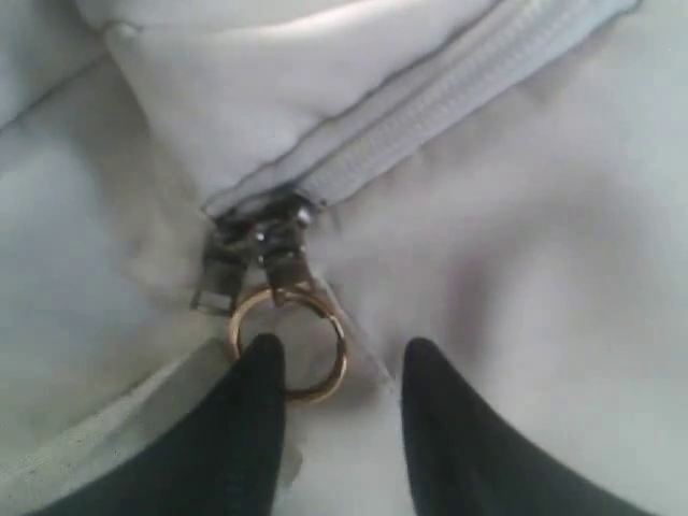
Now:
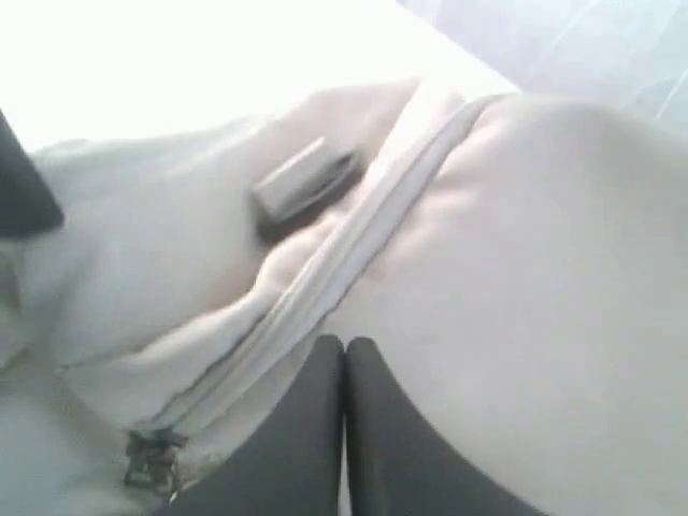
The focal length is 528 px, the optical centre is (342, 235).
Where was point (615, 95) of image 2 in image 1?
out of view
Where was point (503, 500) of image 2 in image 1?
on the gripper
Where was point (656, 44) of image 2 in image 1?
out of view
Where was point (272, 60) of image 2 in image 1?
out of view
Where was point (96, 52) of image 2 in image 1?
out of view
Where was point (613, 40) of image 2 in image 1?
out of view
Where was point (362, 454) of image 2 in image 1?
on the gripper
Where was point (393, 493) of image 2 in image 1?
on the gripper
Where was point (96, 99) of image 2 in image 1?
out of view
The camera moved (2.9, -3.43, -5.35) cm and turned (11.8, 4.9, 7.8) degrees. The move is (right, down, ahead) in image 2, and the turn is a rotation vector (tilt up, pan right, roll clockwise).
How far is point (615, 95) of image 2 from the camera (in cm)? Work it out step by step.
Match in image 1: out of view, so can't triangulate
Estimated depth: about 58.6 cm
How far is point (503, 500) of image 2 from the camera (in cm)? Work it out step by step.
Match in image 1: it moves with the camera, so can't triangulate
Estimated depth: about 6.2 cm
